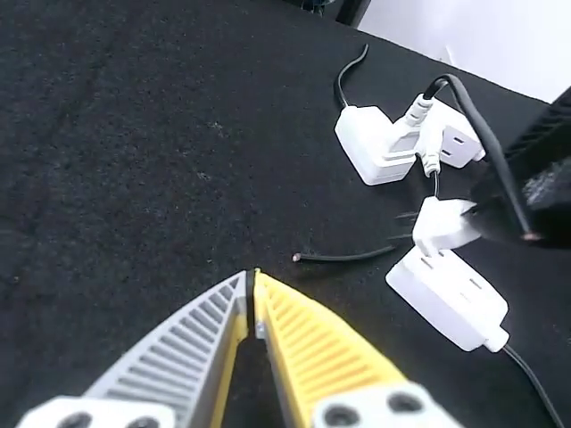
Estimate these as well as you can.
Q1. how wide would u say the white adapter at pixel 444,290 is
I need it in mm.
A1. 32

